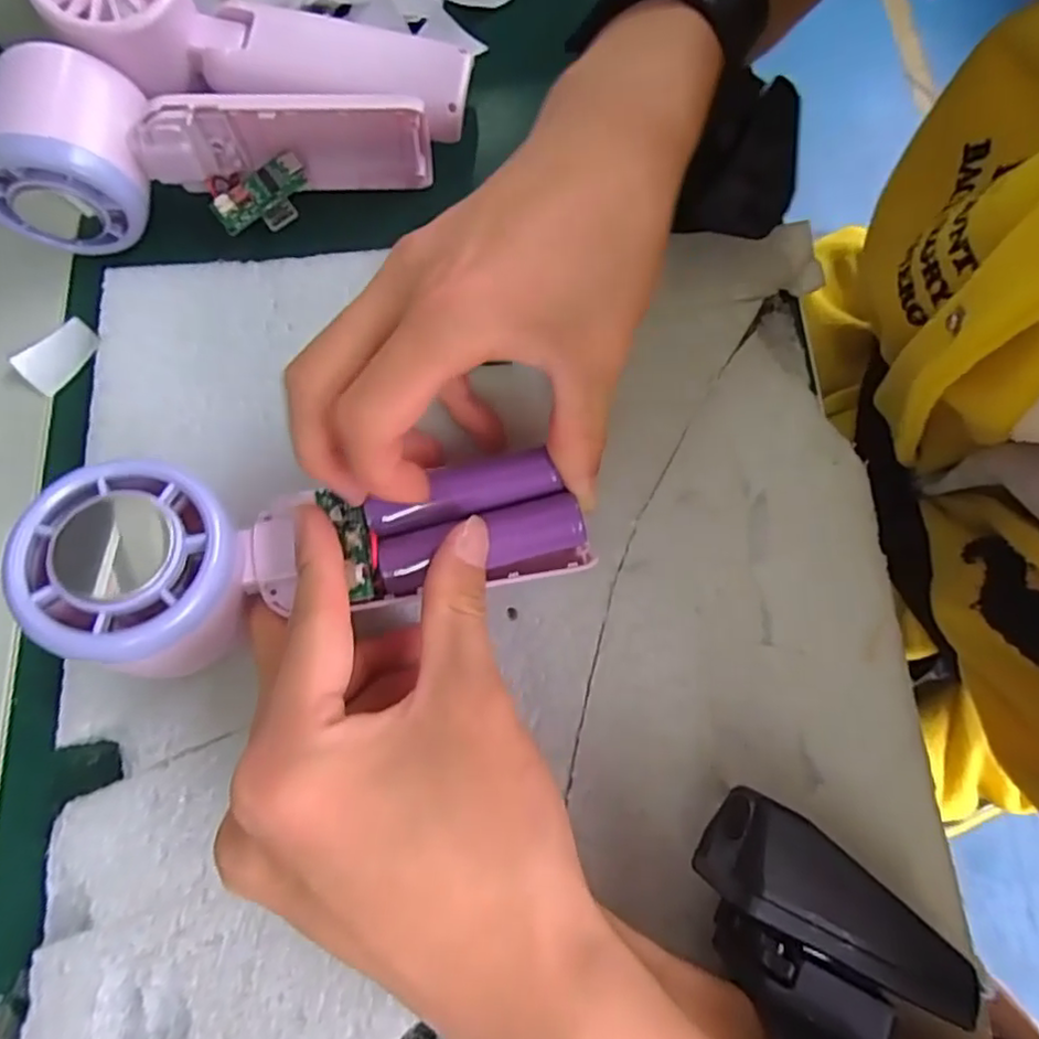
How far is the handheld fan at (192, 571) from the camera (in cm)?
20.8
